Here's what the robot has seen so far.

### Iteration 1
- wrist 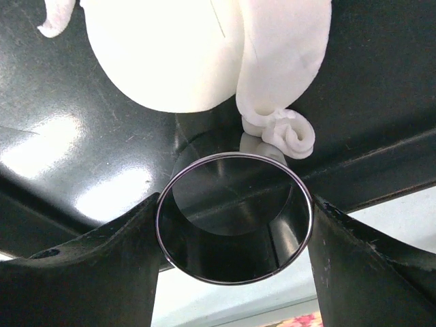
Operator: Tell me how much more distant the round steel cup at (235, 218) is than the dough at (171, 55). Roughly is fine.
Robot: 6 centimeters
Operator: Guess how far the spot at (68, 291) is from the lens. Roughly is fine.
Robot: 6 centimeters
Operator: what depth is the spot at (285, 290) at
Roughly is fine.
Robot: 31 centimeters

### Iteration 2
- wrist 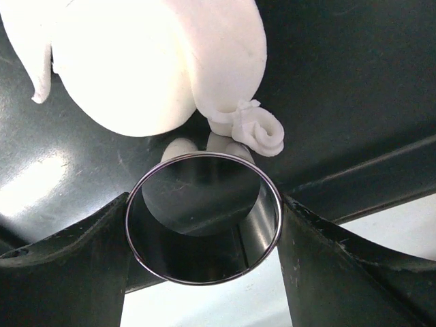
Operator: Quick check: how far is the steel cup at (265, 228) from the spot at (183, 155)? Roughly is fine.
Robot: 6 centimeters
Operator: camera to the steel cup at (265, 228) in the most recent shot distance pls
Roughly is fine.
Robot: 14 centimeters
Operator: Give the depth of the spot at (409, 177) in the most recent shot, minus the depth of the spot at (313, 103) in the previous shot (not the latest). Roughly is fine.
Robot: 4 centimeters
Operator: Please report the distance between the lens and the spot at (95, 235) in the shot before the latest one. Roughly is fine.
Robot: 9 centimeters
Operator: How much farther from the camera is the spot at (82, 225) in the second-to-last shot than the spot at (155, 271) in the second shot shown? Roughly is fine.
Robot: 7 centimeters
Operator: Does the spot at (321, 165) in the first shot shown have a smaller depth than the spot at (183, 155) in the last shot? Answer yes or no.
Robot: no
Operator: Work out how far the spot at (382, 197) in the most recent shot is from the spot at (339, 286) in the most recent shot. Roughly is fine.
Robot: 12 centimeters
